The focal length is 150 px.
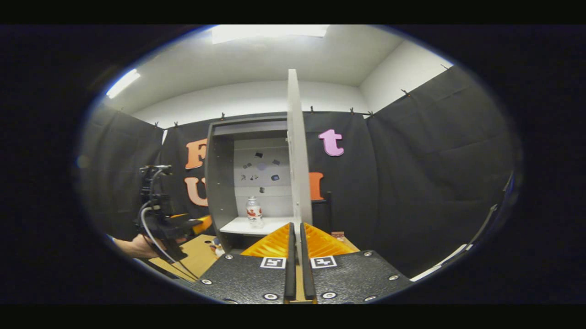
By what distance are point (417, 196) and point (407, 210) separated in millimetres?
163

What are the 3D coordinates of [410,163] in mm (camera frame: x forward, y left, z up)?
(860, -898, 42)

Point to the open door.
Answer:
[298,155]

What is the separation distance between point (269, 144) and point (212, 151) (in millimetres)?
411

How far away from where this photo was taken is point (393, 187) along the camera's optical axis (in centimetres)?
99.7

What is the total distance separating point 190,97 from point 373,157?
261.9 cm

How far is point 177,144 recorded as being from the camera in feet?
3.418

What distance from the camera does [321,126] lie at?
3.930ft

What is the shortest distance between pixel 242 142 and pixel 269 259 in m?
0.960

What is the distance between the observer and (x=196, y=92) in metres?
1.602

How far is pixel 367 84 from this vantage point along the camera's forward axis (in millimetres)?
1597

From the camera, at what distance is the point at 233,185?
90.5 centimetres

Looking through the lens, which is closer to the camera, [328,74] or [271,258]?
[271,258]

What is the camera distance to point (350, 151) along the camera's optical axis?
1163 mm

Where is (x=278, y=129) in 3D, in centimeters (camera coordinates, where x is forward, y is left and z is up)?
(67.8, 7.3, 21.1)

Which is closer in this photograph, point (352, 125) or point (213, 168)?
point (213, 168)

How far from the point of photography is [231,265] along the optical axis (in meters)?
0.060
